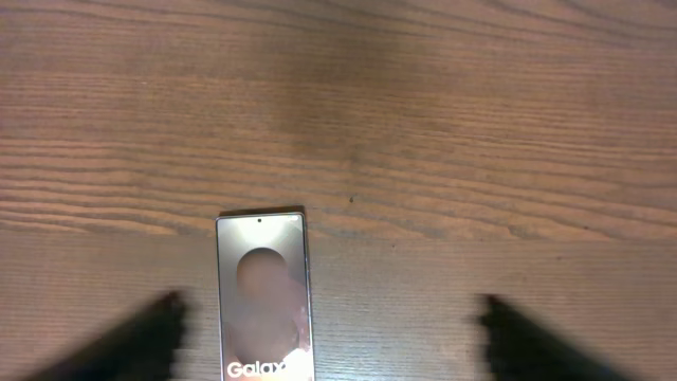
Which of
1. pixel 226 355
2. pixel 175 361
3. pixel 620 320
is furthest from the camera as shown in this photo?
pixel 620 320

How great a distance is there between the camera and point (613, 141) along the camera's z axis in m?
0.327

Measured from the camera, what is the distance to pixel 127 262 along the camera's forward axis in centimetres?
29.6

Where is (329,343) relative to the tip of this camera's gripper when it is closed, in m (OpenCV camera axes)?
(-0.010, 0.100, 0.206)

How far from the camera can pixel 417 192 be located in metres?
0.314

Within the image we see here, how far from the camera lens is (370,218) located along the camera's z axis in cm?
31.0

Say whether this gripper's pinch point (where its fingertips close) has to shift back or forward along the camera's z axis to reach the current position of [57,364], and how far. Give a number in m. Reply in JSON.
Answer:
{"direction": "back", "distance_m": 0.035}

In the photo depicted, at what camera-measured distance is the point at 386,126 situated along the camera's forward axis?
31.6 cm

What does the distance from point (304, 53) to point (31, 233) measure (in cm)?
28.6

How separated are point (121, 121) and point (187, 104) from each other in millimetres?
60

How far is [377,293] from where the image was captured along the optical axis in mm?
306

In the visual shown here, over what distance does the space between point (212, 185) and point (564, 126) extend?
0.333 meters

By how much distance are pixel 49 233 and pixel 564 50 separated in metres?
0.502

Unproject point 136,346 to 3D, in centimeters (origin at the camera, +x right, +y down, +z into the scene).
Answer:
(-4.4, 3.3, 7.3)

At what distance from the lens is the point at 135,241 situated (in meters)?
0.298

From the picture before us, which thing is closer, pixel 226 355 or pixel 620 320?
pixel 226 355

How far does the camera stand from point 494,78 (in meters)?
0.325

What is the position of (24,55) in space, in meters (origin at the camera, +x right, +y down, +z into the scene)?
(-0.282, -0.120, 0.303)

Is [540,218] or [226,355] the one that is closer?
[226,355]

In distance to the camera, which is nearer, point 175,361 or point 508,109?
point 175,361

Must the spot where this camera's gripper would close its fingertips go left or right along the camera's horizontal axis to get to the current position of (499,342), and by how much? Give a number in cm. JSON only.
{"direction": "right", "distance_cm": 4.0}

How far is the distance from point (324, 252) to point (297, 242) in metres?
0.026

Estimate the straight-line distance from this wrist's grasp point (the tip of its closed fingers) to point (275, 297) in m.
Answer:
0.212

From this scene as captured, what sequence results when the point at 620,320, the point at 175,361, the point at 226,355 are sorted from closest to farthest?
the point at 175,361, the point at 226,355, the point at 620,320

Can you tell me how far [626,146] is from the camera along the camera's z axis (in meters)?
0.328

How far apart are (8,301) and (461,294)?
39.1 centimetres

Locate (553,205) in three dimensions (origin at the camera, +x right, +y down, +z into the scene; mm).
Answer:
(199, 14, 319)
